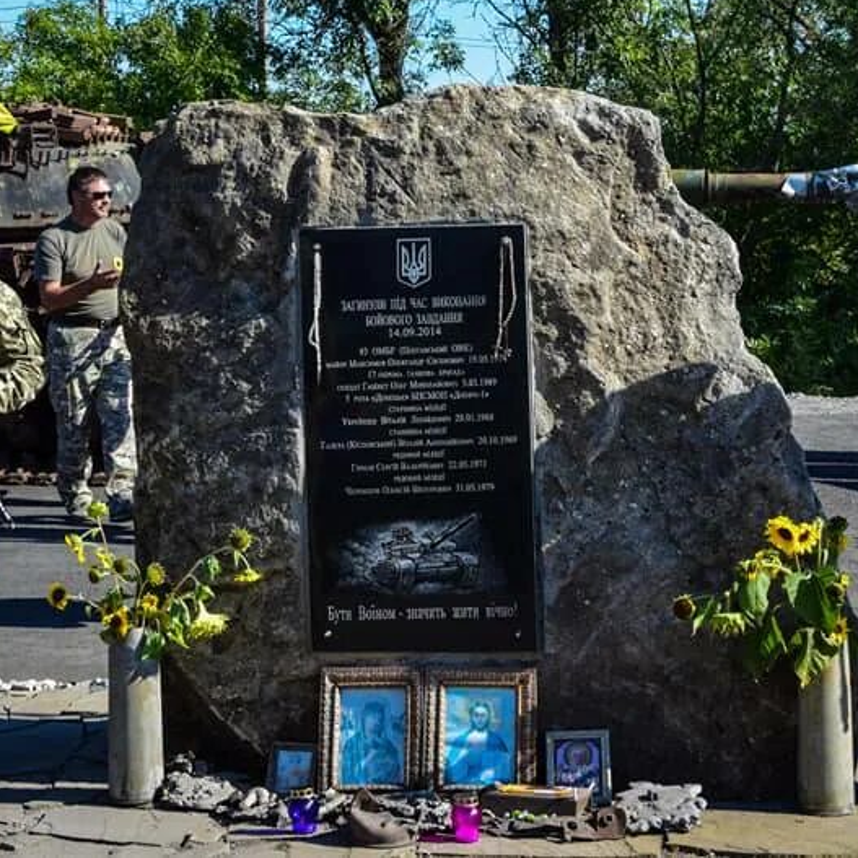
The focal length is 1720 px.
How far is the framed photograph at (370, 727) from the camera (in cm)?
509.4
